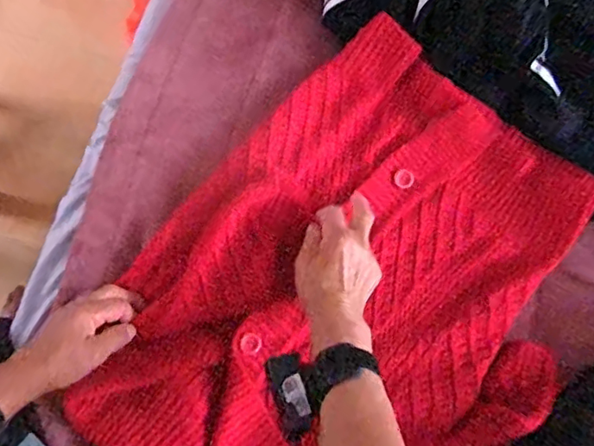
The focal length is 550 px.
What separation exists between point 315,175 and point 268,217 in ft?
0.264

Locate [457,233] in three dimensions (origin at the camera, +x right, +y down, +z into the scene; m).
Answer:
(0.191, 0.012, 0.650)

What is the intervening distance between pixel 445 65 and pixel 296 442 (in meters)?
0.453

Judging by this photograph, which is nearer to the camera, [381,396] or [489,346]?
[381,396]

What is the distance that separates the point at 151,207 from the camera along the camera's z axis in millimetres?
634

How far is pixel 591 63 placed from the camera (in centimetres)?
62.6

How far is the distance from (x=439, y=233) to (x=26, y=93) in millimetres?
1183

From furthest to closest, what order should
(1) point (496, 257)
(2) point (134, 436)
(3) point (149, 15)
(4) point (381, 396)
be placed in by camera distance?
(3) point (149, 15) > (1) point (496, 257) > (2) point (134, 436) > (4) point (381, 396)

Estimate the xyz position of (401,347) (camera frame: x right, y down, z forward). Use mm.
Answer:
(119, 139, 622)

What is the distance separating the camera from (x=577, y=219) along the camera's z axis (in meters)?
0.630

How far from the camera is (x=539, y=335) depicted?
0.640m

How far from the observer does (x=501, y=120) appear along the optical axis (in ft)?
2.164

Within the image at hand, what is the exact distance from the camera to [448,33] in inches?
25.09

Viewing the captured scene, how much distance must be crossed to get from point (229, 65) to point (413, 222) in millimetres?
303

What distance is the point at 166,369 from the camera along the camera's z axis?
0.592 meters

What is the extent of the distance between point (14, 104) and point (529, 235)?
3.890ft

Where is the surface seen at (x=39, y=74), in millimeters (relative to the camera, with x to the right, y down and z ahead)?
(-673, -389, 1417)

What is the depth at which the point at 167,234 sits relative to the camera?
2.051 feet

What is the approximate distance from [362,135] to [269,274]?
20.5cm

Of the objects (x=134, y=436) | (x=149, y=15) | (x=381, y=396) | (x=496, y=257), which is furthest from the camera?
(x=149, y=15)

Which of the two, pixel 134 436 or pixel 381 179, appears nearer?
pixel 134 436

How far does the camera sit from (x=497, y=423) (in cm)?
58.2

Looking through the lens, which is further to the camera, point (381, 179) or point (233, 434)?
point (381, 179)
